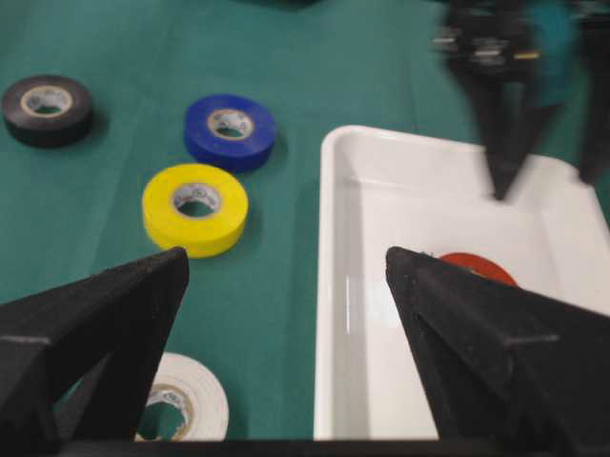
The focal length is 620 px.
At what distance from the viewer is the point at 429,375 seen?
0.127 metres

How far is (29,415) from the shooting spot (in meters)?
0.081

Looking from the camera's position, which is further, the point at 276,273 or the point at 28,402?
the point at 276,273

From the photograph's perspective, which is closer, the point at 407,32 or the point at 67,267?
the point at 67,267

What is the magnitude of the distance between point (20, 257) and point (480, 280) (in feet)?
1.163

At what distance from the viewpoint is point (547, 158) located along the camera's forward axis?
1.628ft

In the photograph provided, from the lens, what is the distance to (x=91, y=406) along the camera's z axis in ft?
0.391

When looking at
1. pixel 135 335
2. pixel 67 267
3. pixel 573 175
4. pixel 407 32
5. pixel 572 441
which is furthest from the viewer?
pixel 407 32

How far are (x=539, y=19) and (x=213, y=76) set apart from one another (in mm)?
325

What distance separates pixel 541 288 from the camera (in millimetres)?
464

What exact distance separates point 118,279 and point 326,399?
9.28 inches

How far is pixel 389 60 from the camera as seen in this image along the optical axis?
0.609 meters

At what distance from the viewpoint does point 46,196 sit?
1.420 ft

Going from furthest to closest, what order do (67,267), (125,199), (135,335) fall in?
(125,199), (67,267), (135,335)

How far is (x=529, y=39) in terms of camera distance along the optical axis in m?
0.281

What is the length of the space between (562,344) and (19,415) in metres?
0.073

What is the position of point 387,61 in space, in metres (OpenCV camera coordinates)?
(0.085, -0.171, 0.607)

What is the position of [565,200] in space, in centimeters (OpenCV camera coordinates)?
(21.1, -2.9, 49.4)

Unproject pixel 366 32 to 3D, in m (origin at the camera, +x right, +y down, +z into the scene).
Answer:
(0.067, -0.207, 0.631)

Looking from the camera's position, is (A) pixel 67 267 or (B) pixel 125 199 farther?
(B) pixel 125 199

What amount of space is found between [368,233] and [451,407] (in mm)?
350

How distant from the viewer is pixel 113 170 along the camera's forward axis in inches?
18.07

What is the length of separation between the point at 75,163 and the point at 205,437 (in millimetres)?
234
